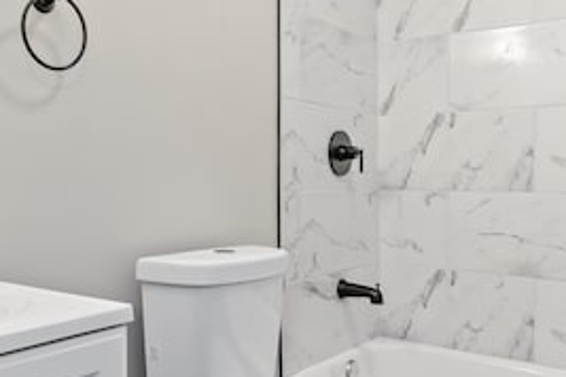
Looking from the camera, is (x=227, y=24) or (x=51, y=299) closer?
(x=51, y=299)

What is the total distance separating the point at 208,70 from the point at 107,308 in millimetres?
1063

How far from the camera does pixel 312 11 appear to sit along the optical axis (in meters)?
2.39

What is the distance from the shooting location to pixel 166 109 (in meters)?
1.76

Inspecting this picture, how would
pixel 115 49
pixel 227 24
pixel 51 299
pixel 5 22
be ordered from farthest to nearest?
pixel 227 24
pixel 115 49
pixel 5 22
pixel 51 299

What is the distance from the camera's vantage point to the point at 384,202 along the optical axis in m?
2.82

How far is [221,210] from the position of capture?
196 cm

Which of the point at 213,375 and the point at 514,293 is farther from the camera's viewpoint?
the point at 514,293

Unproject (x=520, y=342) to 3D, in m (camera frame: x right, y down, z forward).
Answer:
(0.89, 0.58, 2.50)

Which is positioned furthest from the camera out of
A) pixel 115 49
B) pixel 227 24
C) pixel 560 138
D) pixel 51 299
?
pixel 560 138

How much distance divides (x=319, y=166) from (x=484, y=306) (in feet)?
2.83

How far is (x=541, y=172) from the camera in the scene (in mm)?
2470

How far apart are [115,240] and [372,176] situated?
4.74 ft

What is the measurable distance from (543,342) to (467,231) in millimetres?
488

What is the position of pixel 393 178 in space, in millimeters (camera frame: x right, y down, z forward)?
(464, -40, 2793)

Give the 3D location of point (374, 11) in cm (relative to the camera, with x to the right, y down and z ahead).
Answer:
(38, -77, 281)

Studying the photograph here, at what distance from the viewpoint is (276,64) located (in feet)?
7.25

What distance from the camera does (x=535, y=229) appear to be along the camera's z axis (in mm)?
2481

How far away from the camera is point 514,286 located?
8.26 feet

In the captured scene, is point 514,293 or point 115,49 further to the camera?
point 514,293

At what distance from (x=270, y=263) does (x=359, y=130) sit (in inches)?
44.8

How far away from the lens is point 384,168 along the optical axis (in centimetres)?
282

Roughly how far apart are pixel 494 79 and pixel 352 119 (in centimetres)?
56
